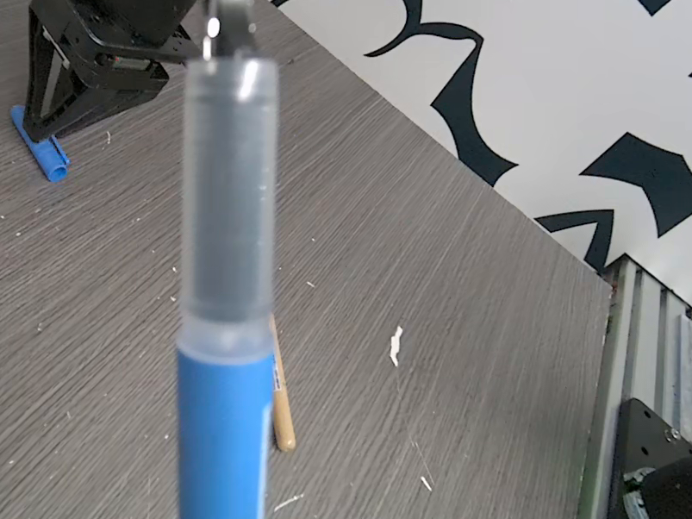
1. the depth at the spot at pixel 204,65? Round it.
4 cm
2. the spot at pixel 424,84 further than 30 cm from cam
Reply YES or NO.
YES
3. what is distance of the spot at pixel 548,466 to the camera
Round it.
44 cm
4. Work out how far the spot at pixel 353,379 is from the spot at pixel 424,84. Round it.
41 cm
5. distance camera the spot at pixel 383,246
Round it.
49 cm
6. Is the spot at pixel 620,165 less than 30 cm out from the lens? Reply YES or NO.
NO
